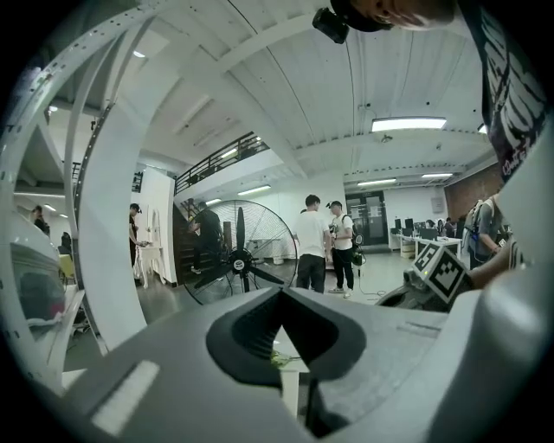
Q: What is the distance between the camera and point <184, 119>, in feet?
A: The depth is 12 feet.
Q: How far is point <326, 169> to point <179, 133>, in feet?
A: approx 20 feet
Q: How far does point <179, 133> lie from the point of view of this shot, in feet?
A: Its depth is about 14 feet.
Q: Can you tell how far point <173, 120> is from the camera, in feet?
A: Point <173, 120> sits about 12 feet away.
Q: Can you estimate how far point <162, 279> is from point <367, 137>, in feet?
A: Estimated: 16 feet.
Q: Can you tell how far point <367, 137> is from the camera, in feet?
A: That's 6 feet.
